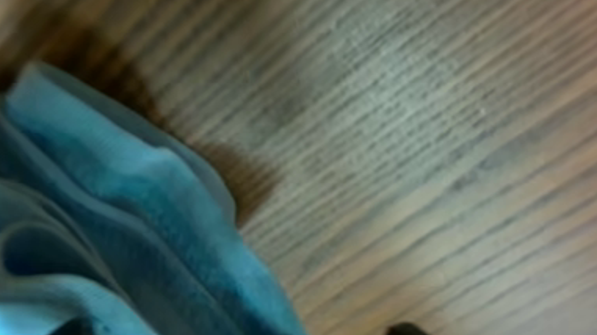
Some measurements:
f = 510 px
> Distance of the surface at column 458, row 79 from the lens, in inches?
Approximately 4.6 in.
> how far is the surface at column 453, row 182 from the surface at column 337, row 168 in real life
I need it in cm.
3.2 cm
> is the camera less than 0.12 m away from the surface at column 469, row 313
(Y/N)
N
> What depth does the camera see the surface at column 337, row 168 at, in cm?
About 12.7 cm from the camera.
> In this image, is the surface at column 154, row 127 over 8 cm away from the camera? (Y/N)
Y
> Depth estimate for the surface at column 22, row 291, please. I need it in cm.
9.2 cm, roughly.
